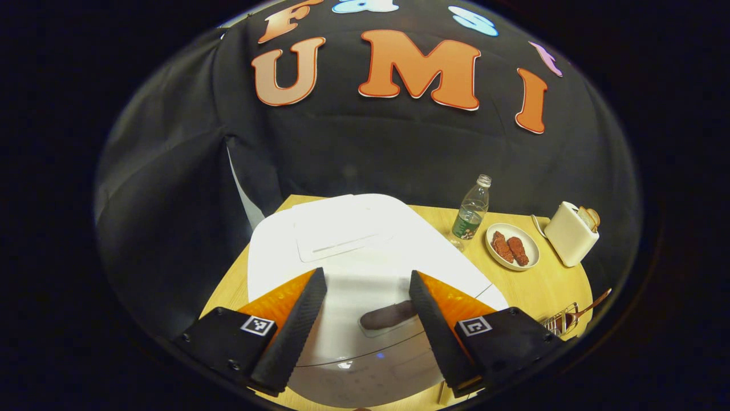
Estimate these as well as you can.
Seen from the camera, the white rice cooker located at (353, 251) lies at a depth of 17.4 centimeters.
In the real scene, the white rice cooker located at (353, 251) and the surface at (272, 283) are separated by 8.8 centimeters, point to point.
Looking through the camera, the surface at (426, 322) is about 9.1 centimeters away.
The nearer to the camera, of the surface at (313, 138) and the surface at (272, 283), is the surface at (272, 283).
Looking through the camera, the surface at (282, 180) is about 69.5 centimeters away.
From the viewpoint of this photo, the surface at (228, 109) is 47.5 centimeters away.
